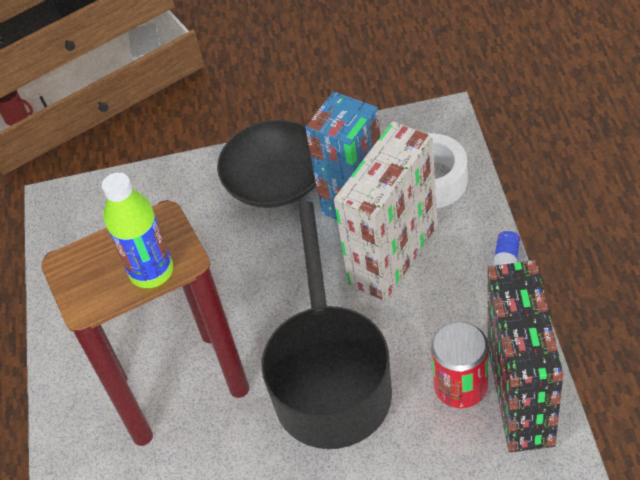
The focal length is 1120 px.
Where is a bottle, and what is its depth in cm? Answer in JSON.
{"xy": [135, 233], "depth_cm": 124.6}
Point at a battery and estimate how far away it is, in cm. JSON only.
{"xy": [506, 248], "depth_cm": 162.6}
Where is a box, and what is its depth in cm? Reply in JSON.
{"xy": [340, 144], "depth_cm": 157.2}
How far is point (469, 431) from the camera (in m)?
1.495
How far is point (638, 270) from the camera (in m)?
2.592
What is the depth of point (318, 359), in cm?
158.5
